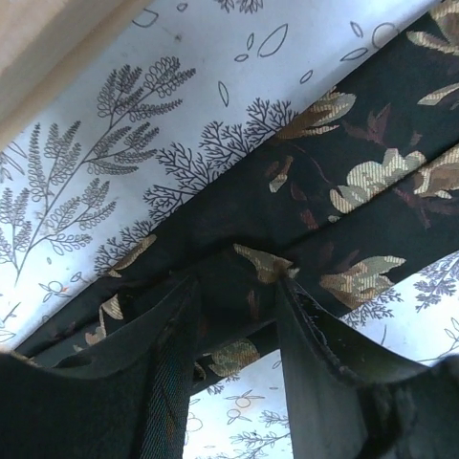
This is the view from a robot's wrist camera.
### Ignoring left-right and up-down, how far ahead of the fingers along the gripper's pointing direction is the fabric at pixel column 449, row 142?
0.023 m

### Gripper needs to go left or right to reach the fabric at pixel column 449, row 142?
right

